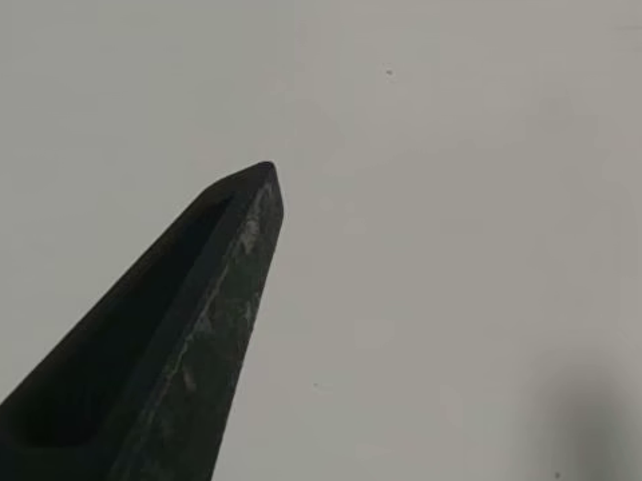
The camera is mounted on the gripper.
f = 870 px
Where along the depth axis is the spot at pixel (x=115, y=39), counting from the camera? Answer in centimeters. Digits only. 32.9
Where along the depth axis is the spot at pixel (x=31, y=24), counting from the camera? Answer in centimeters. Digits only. 34.3
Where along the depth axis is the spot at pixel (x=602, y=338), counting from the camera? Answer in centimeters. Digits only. 20.8
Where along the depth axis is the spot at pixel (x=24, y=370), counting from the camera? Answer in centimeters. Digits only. 23.7
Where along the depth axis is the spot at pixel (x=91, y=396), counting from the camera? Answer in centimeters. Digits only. 8.9
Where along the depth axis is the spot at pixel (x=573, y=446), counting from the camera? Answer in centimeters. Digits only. 19.2
